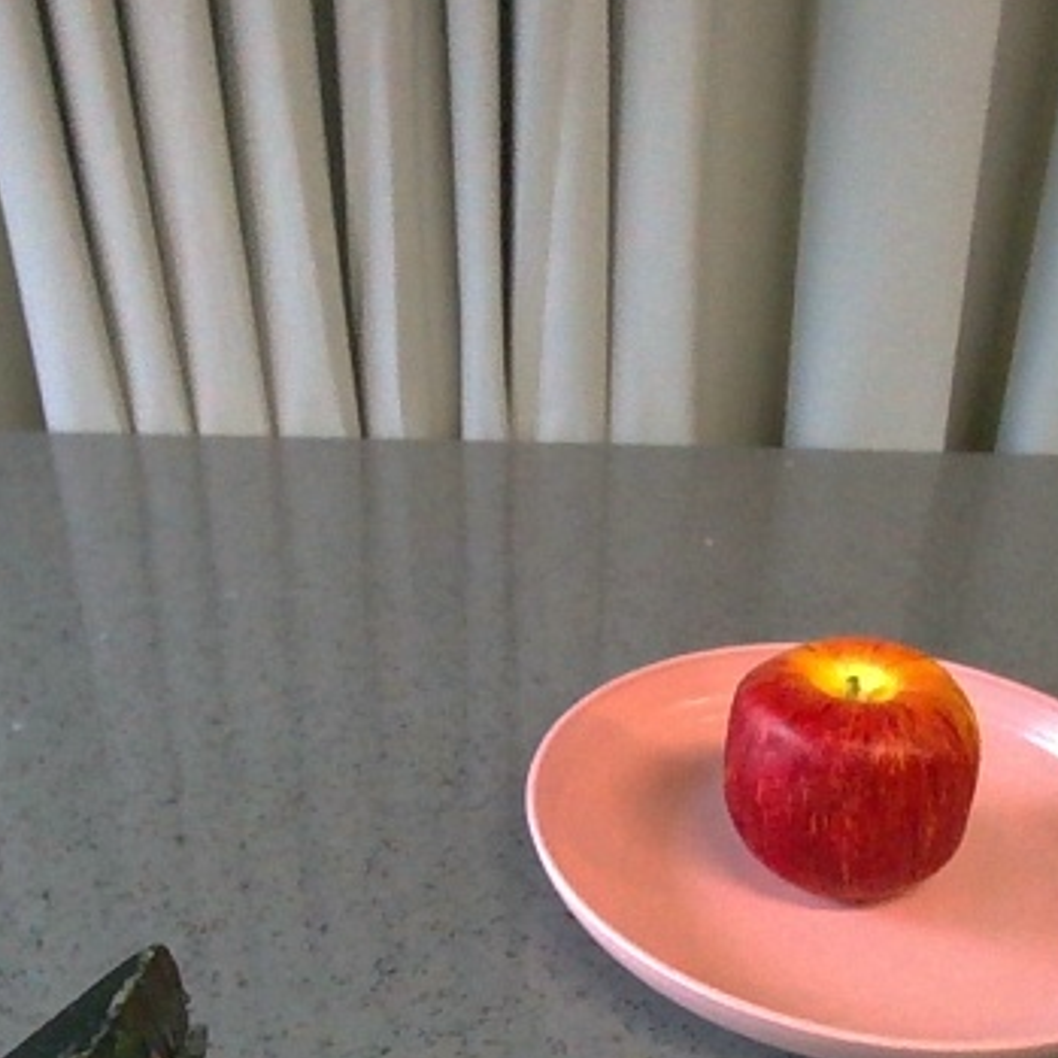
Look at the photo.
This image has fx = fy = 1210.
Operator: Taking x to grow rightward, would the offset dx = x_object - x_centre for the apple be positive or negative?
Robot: Positive
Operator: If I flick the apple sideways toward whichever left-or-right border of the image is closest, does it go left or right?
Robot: Right
